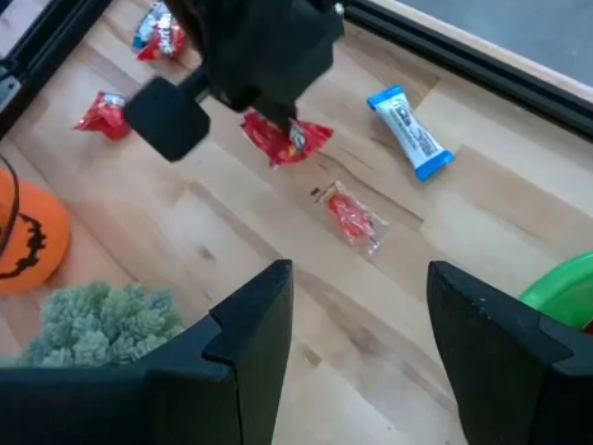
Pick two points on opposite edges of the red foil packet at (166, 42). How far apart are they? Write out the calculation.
Real size ≈ 3.4 cm
Edge pixels: (153, 35), (180, 51)
Size in the image = sqrt((180 - 153)^2 + (51 - 35)^2) = 31 px
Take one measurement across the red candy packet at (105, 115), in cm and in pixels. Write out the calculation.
Real size ≈ 4.6 cm
Edge pixels: (101, 131), (113, 94)
Size in the image = sqrt((113 - 101)^2 + (131 - 94)^2) = 39 px
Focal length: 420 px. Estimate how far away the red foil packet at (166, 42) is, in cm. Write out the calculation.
Depth = focal length * real size / size in the image = 420 * 3.4 / 31 = 46.1 cm
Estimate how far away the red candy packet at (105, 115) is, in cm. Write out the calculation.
Depth = focal length * real size / size in the image = 420 * 4.6 / 39 = 49.5 cm
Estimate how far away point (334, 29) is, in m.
0.233
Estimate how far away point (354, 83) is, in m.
0.406
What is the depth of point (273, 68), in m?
0.233
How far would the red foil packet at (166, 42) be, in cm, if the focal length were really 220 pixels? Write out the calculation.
Depth = focal length * real size / size in the image = 220 * 3.4 / 31 = 24.1 cm
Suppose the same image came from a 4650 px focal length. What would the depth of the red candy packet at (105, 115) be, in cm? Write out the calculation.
Depth = focal length * real size / size in the image = 4650 * 4.6 / 39 = 548.5 cm
